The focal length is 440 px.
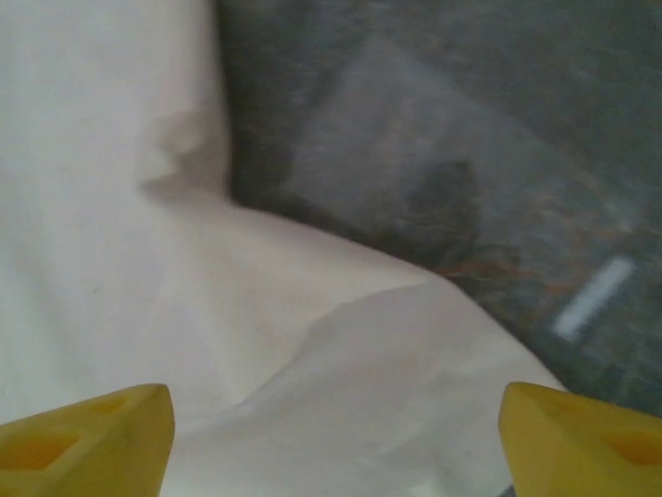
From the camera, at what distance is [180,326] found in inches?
7.65

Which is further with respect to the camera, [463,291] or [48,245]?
[48,245]

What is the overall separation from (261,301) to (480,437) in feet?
0.33

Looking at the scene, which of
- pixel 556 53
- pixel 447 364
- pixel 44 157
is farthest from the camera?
pixel 44 157

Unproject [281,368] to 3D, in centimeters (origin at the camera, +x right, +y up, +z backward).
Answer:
(-2.1, -5.0, -18.5)

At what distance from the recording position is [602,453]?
0.209ft

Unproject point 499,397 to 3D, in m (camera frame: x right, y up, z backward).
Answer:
(0.064, -0.056, -0.166)

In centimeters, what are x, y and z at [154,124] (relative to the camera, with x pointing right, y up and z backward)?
(-7.5, 5.3, -18.5)

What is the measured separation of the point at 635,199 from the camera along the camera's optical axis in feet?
0.49

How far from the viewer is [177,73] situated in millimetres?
180

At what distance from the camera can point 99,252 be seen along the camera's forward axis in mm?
199

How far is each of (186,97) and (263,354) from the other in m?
0.11

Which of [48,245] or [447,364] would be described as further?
[48,245]

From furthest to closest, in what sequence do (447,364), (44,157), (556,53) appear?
(44,157)
(447,364)
(556,53)

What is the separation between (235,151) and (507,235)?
11.1 centimetres

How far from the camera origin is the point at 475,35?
0.502ft

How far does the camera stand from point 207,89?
0.18 meters

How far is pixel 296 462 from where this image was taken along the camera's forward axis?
18.9 cm

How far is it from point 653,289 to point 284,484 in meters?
0.16

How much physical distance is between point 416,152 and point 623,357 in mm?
104

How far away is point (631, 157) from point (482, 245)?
0.187 ft

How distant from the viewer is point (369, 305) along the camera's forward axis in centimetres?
17.3

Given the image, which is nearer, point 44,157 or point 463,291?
point 463,291
